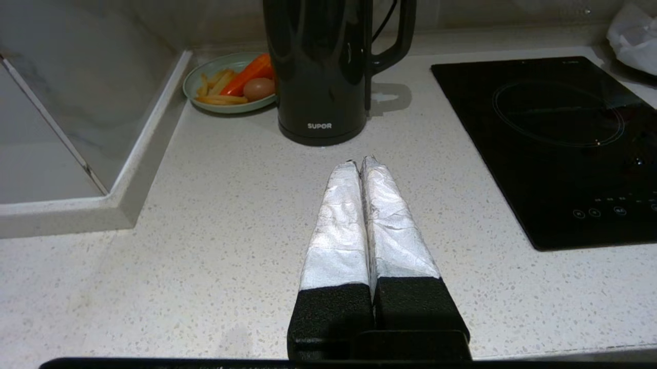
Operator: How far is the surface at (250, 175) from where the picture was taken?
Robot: That's 46.1 centimeters.
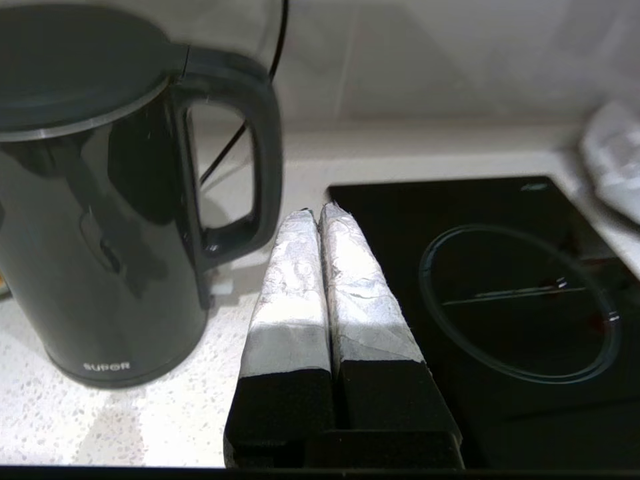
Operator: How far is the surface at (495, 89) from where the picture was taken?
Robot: That's 56.5 centimeters.
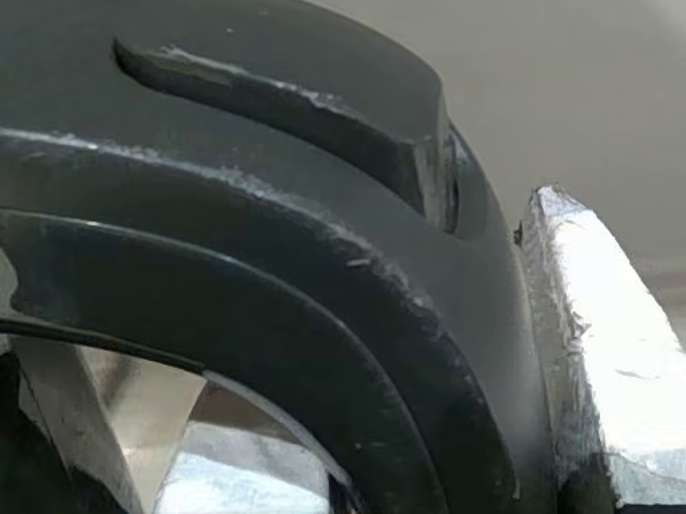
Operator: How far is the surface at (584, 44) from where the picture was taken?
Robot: That's 32.3 centimeters.
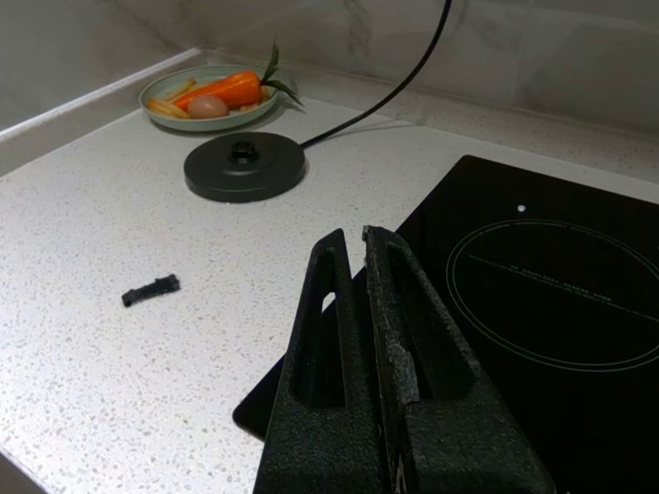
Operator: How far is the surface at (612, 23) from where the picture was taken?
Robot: That's 55.3 centimeters.
